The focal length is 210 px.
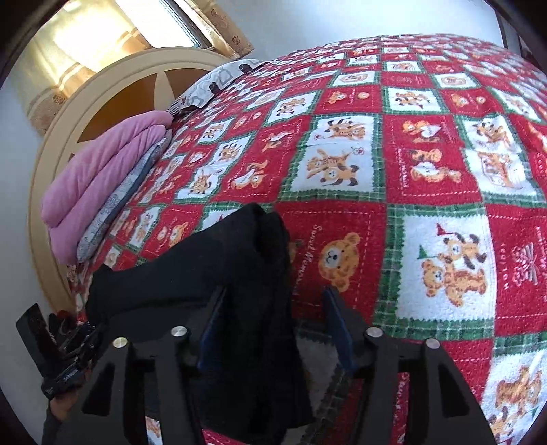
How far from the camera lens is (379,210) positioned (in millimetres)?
137

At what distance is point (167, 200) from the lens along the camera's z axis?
11.99 inches

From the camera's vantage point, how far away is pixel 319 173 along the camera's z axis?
0.598 ft

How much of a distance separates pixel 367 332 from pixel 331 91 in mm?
349

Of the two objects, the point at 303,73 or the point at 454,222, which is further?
the point at 303,73

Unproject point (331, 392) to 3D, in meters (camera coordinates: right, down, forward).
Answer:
(0.030, 0.084, 0.086)

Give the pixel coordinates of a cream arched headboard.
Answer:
[103, 89]

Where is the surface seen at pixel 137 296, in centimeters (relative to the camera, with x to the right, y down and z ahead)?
(-13.0, 5.7, 16.2)

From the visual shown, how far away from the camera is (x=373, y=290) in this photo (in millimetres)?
110

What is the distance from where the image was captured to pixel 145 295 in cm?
15.8

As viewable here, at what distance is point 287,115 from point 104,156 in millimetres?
526

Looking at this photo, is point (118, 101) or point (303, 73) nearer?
point (303, 73)

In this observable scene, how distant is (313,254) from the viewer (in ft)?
0.459

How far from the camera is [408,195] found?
5.24 inches

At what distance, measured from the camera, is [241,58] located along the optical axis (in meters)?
1.150

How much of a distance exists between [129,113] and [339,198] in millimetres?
1107

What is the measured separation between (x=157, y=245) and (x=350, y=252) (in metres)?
0.229

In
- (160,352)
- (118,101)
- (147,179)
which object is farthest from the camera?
(118,101)
